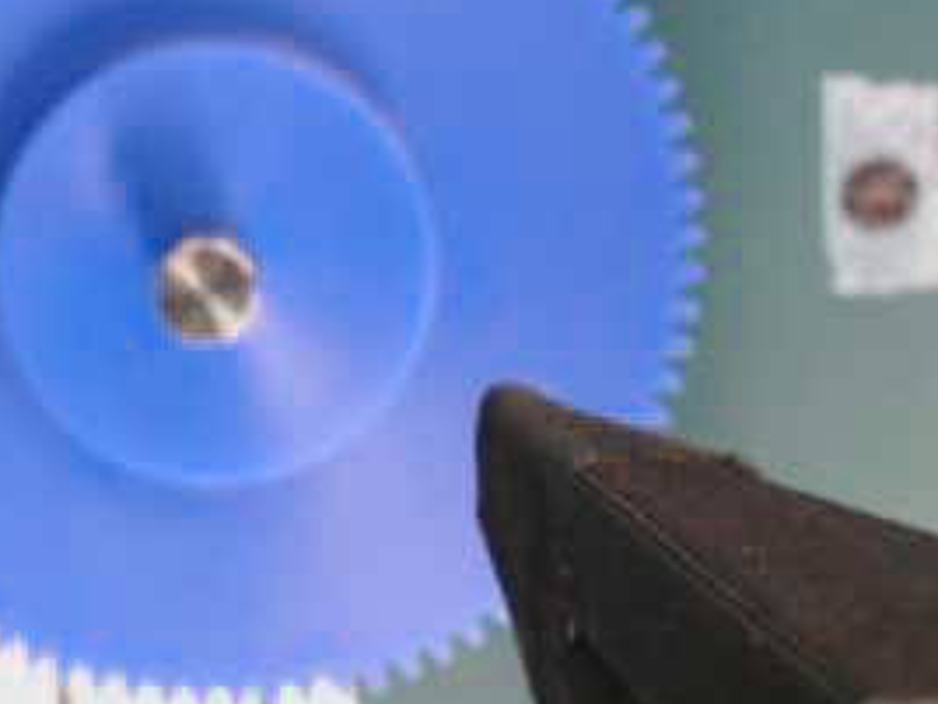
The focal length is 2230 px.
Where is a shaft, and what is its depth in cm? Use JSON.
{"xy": [211, 288], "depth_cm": 25.6}
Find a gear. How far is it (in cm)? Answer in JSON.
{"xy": [117, 36], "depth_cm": 27.8}
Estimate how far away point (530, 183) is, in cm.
27.8
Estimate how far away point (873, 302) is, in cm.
33.2
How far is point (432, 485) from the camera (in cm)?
28.5
